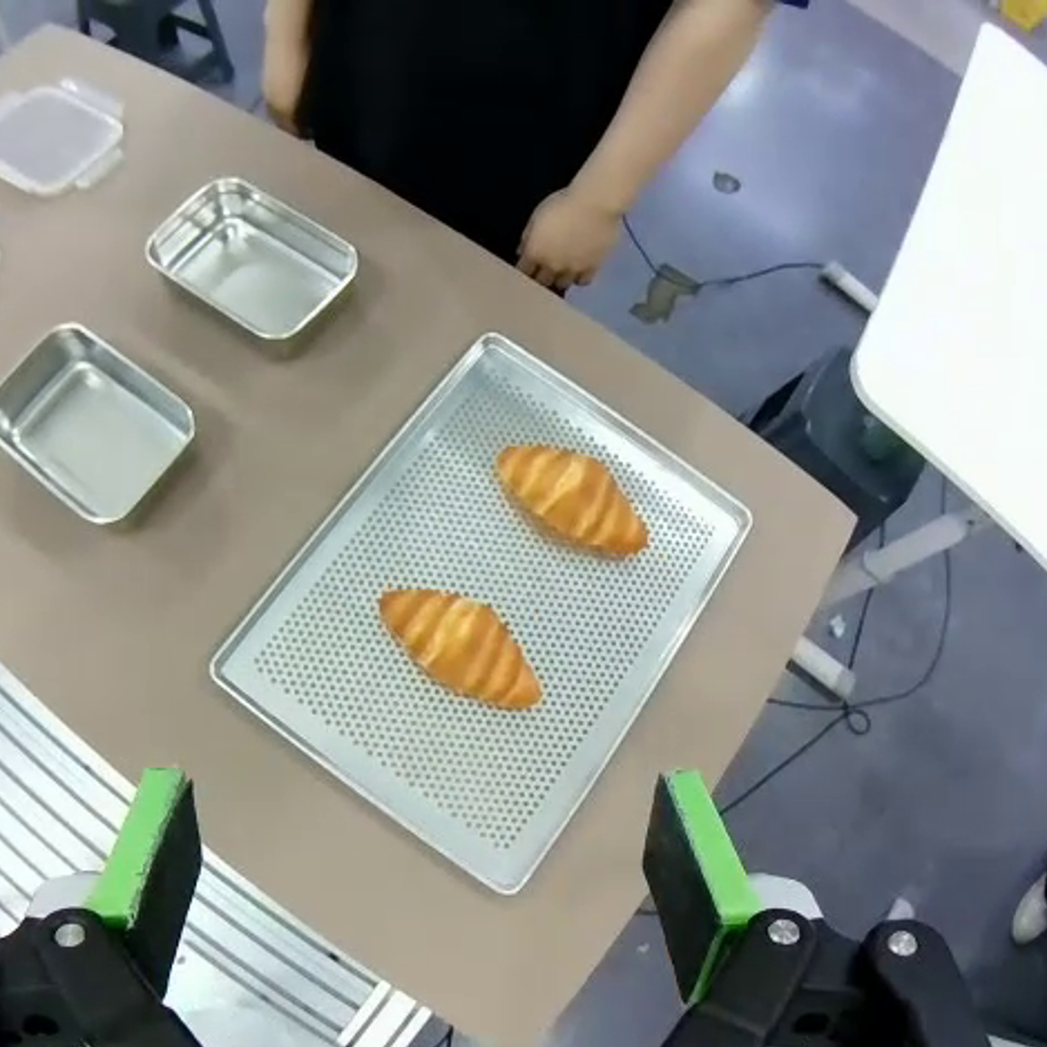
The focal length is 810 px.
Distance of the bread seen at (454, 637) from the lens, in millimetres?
619 millimetres
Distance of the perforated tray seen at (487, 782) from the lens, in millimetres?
634 millimetres
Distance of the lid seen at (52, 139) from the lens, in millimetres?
787 millimetres
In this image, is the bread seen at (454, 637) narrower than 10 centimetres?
yes
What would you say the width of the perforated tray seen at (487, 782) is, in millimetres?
308 millimetres
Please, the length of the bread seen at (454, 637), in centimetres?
12.9 centimetres
